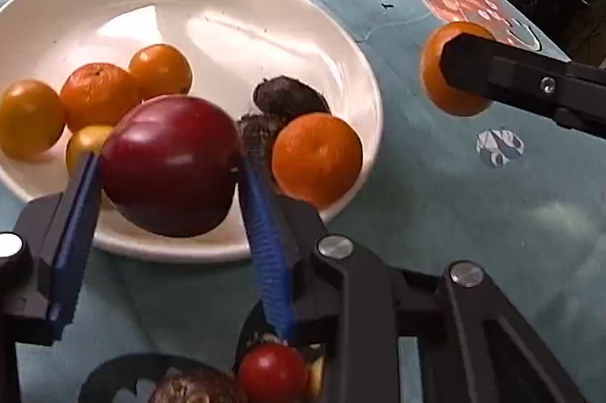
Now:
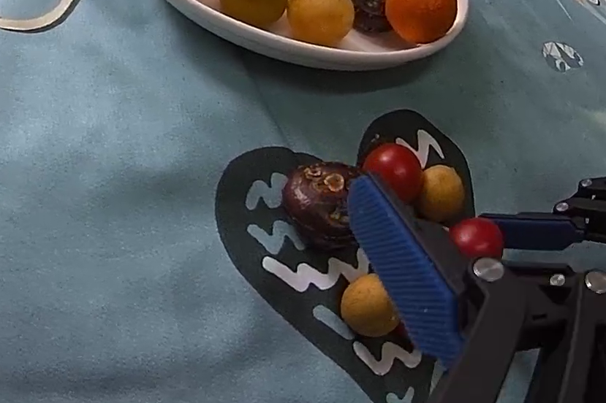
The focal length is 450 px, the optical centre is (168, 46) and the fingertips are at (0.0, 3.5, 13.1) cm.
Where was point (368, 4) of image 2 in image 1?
[254, 150]
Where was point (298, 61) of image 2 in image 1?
[164, 261]
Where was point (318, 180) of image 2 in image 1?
[181, 401]
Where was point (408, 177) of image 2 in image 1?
[291, 379]
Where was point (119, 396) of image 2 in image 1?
out of view
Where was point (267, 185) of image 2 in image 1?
[132, 393]
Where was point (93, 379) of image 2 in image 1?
out of view
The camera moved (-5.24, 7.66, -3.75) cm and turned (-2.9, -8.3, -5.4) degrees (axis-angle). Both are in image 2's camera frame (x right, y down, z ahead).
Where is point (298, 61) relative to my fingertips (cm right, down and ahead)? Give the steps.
Same point in image 1: (164, 261)
Lens distortion: large, but it has little effect on this depth
Without the rotation = (164, 261) rotated by (2.9, 8.3, 5.4) degrees = (210, 237)
Disparity in y = 237 − 61 = 176 px
Pixels from centre = 237 − 46 = 191 px
Depth = (focal length × move down − pixels from centre × move ahead) ÷ disparity = (450 × 7.66 − 191 × (-3.75)) ÷ 176 = (3447 − (-716.25)) ÷ 176 = 4163.25 ÷ 176 = 23.7 cm
Right of the camera ≈ 7.1 cm
Down from the camera ≈ 0.8 cm
From the fingertips = (right, down, depth) − fingertips = (7.1, 0.8, 23.7) − (0.0, 3.5, 13.1) = (7.1, -2.7, 10.6) cm
Between the fingers? no
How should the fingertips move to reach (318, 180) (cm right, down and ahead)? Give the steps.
Same point in image 1: (181, 401)
Lens distortion: too large to triangulate
Estimated depth ≈ 18.0 cm
Right of the camera ≈ 6.4 cm
Down from the camera ≈ 5.8 cm
From the fingertips = (right, down, depth) − fingertips = (6.4, 5.8, 18.0) − (0.0, 3.5, 13.1) = (6.4, 2.3, 4.9) cm
Between the fingers? no
